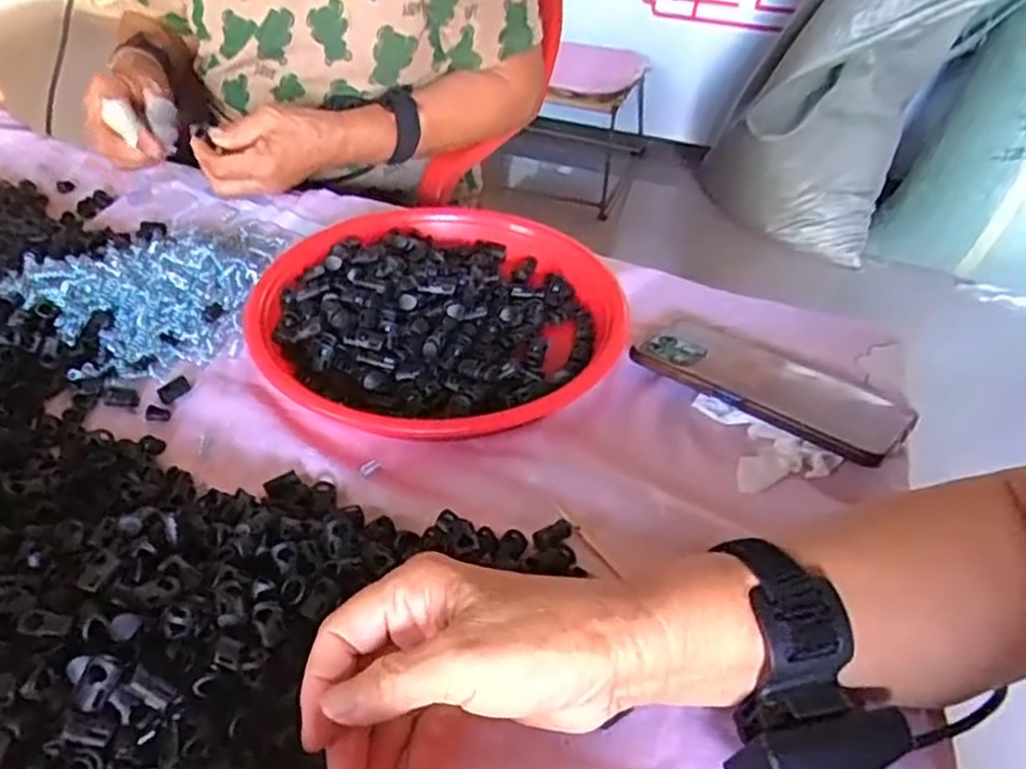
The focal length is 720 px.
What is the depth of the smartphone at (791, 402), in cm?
46.3
